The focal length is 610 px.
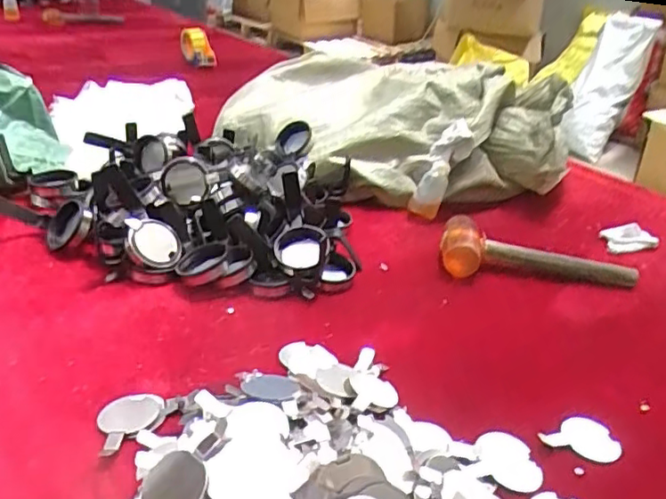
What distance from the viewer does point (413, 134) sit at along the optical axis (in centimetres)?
107.0

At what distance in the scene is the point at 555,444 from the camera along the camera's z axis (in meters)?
0.583

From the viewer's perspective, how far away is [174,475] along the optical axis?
46.4 cm

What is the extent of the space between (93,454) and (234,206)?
17.33 inches

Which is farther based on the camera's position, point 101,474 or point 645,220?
point 645,220

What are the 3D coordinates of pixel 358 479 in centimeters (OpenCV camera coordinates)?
(1.9, 17.5, 46.1)

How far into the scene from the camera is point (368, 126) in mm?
1060

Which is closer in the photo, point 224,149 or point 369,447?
point 369,447

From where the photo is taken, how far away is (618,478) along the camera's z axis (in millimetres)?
564

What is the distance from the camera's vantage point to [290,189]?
834 millimetres

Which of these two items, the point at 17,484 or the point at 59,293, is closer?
the point at 17,484

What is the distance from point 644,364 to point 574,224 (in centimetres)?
39.0

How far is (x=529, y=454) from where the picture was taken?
0.575 metres

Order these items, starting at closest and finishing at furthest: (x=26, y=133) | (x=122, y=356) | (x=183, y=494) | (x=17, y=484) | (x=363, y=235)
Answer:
1. (x=183, y=494)
2. (x=17, y=484)
3. (x=122, y=356)
4. (x=363, y=235)
5. (x=26, y=133)

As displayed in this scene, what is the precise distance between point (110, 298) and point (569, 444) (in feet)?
1.796

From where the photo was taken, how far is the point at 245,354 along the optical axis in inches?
26.38

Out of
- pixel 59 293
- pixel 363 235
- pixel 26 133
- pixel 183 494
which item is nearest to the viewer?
pixel 183 494

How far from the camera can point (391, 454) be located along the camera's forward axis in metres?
0.516

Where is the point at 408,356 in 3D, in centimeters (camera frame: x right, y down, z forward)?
(8.7, 12.3, 69.7)

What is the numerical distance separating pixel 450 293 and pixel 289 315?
0.232m

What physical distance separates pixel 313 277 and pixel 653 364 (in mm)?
426

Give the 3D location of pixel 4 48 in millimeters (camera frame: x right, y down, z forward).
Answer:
(-1139, -695, 2098)

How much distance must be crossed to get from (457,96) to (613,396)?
0.613 metres
